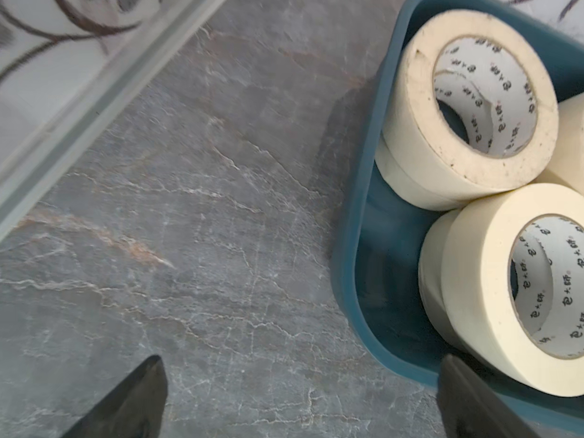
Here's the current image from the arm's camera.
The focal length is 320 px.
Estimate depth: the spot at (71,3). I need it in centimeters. The depth is 19.8 cm.
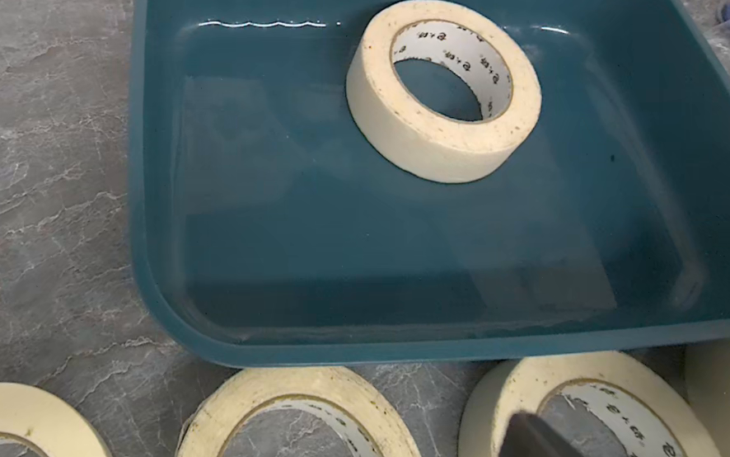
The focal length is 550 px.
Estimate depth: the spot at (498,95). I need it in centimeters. The depth is 38.6 cm.
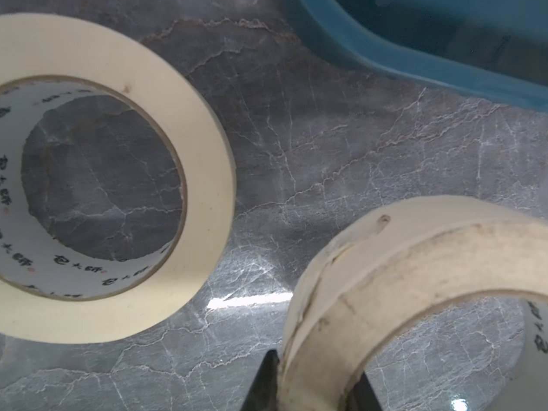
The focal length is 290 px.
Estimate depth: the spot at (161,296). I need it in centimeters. The depth is 13.2 cm.
